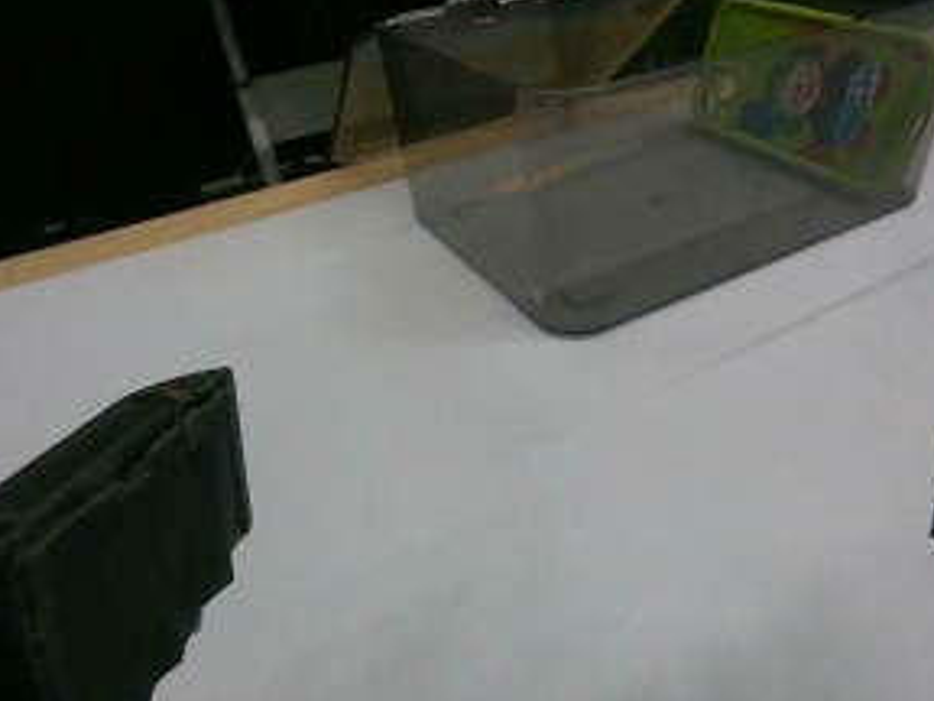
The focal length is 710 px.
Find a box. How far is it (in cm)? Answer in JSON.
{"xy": [656, 131], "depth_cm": 25.0}
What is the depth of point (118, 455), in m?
0.067
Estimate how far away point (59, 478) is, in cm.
6.3
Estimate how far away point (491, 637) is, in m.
0.188
